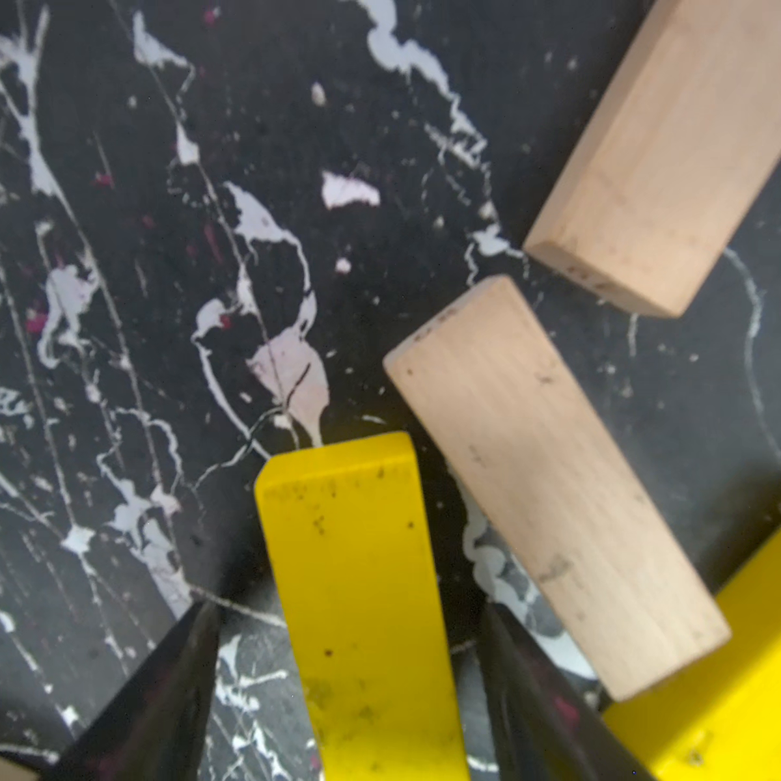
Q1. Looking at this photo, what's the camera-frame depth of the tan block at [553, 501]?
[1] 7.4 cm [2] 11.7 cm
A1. 1

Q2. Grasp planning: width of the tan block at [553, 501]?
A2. 2.4 cm

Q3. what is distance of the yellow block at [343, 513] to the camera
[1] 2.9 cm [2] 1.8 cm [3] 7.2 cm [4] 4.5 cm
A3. 3

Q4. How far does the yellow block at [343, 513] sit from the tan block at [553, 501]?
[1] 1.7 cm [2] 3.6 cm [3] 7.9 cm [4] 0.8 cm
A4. 2

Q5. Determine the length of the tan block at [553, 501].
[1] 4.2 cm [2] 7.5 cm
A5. 2

